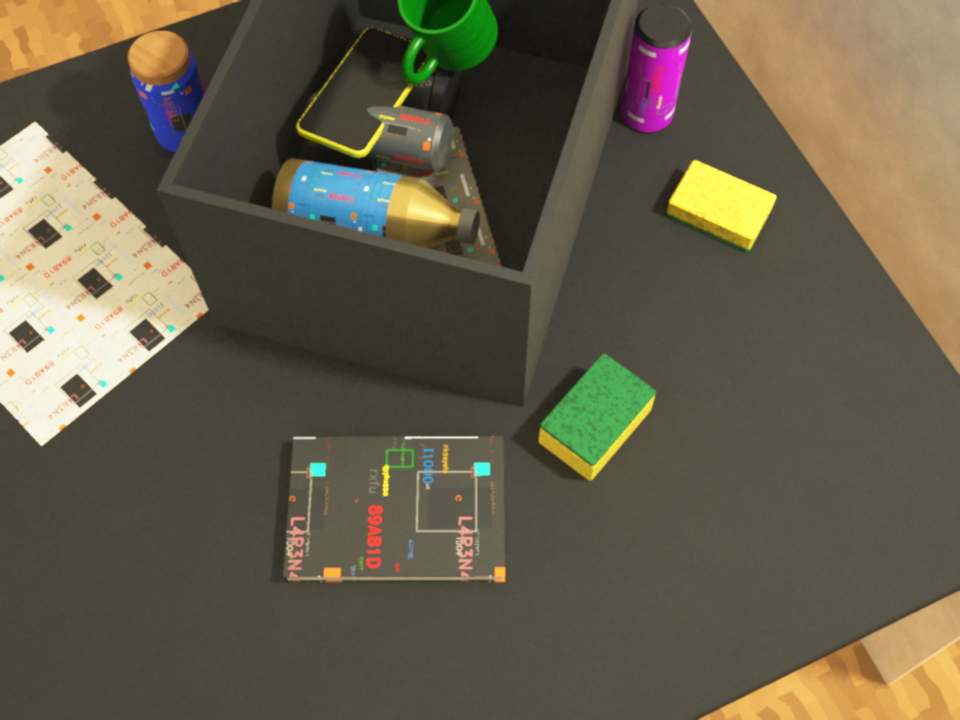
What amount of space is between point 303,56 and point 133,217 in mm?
230

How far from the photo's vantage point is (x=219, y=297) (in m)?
1.066

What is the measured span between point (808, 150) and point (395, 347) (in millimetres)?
584

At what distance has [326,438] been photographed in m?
1.054

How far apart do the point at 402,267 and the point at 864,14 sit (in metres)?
0.556

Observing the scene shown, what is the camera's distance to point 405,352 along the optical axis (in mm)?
1054

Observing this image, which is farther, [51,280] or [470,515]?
[51,280]

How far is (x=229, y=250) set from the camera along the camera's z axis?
3.214 ft

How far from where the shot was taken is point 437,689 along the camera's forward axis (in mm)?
973

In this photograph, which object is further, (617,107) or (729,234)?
(617,107)

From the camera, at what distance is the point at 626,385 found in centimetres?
104.9

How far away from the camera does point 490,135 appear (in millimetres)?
1214

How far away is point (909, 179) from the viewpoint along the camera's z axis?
1.193 meters

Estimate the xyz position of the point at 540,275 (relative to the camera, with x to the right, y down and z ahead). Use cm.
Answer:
(4.7, -6.6, 93.3)

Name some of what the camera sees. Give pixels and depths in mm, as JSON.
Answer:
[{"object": "jar", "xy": [166, 84], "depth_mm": 1117}, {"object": "bottle", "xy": [372, 203], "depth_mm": 1052}]

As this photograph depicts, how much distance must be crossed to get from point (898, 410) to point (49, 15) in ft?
6.093

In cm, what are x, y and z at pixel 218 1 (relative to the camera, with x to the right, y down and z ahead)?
(-50.5, -69.3, 231.8)
